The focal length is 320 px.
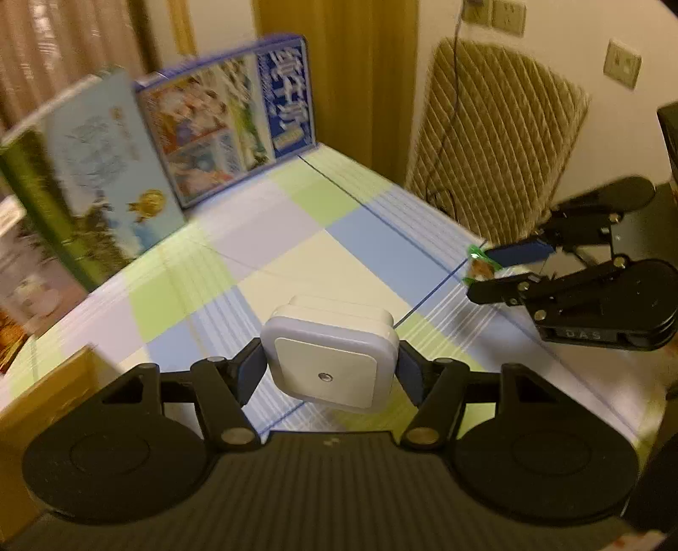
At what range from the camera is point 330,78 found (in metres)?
0.63

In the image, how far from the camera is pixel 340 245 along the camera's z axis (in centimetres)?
42.9

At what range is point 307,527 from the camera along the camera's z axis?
3.7cm

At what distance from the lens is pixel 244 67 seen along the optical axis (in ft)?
1.32

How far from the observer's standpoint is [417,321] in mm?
350

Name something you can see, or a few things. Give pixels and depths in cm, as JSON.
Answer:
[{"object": "white plug-in adapter", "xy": [329, 360], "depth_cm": 12.6}]

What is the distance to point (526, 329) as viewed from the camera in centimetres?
32.6

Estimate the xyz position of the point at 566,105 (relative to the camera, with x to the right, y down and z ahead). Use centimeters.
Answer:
(52.3, -36.2, 48.4)

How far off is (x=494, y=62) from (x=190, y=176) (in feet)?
2.38

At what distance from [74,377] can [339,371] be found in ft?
0.79

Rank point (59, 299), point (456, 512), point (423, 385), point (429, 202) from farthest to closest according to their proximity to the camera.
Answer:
point (429, 202), point (59, 299), point (423, 385), point (456, 512)

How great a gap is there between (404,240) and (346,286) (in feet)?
0.36

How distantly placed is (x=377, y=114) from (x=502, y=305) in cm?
67.7

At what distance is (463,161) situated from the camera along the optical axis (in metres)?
0.80

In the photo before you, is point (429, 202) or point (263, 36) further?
point (429, 202)

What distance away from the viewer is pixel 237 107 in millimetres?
441

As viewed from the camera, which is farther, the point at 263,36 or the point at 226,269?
the point at 263,36

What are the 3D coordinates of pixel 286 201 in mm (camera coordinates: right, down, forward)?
(-72, -107, 496)
